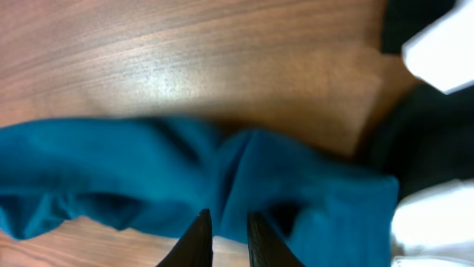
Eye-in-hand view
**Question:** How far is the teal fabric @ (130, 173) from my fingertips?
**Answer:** 29.9 centimetres

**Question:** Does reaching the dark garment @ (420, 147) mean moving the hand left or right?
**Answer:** right

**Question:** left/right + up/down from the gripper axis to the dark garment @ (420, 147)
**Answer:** right: 15.6 centimetres, down: 2.4 centimetres

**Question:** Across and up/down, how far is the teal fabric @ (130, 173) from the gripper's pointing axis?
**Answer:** left: 15.4 centimetres, down: 12.8 centimetres

